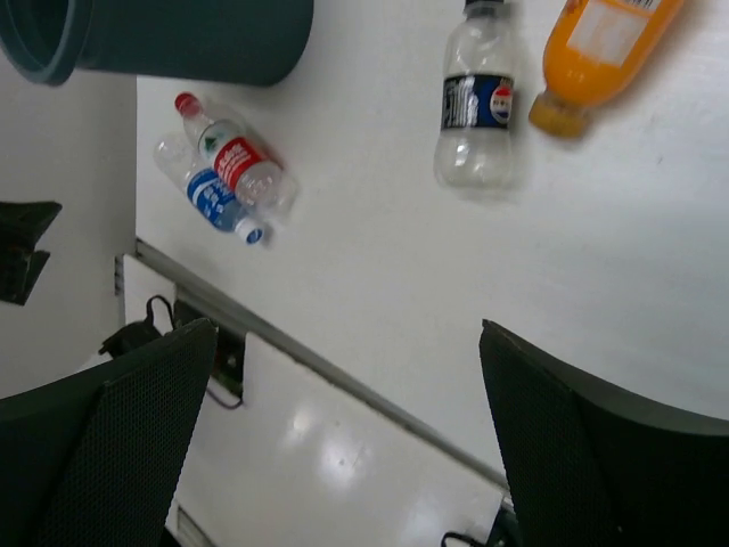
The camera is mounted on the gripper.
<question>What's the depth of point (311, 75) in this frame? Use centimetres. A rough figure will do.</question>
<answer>Point (311, 75) sits about 51 centimetres away.</answer>
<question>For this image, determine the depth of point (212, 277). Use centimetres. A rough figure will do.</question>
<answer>It's roughly 70 centimetres from the lens.</answer>
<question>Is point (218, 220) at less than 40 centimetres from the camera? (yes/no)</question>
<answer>no</answer>
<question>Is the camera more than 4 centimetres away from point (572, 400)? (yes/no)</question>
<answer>yes</answer>
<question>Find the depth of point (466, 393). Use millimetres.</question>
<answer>I'd estimate 451 millimetres.</answer>
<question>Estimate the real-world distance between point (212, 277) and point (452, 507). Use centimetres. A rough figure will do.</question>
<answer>They're about 48 centimetres apart.</answer>
